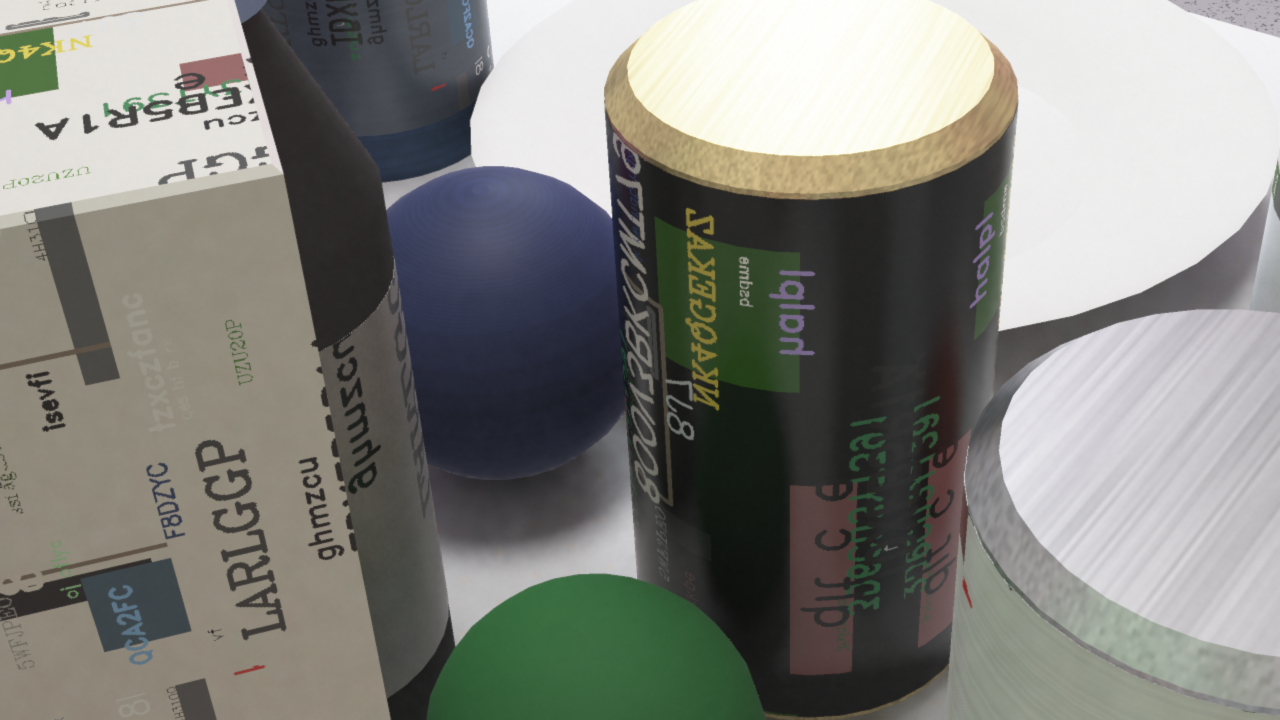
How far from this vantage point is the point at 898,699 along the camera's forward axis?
334mm

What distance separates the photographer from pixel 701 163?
0.269m

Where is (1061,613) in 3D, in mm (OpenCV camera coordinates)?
(49, 29, 210)

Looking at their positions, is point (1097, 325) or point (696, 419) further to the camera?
point (1097, 325)

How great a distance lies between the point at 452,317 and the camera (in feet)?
1.161

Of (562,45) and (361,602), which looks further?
(562,45)

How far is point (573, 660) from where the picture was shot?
0.908 feet

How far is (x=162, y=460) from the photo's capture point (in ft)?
0.557

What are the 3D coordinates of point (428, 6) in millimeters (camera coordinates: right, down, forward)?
(-56, -93, 475)

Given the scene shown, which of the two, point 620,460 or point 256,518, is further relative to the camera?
point 620,460

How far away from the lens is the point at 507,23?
573 millimetres

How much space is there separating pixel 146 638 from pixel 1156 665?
0.360 feet

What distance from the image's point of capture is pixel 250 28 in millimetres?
265

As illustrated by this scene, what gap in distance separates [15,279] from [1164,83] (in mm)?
398

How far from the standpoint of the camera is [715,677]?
28.3 centimetres

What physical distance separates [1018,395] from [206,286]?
117 millimetres

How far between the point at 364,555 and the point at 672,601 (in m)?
0.054
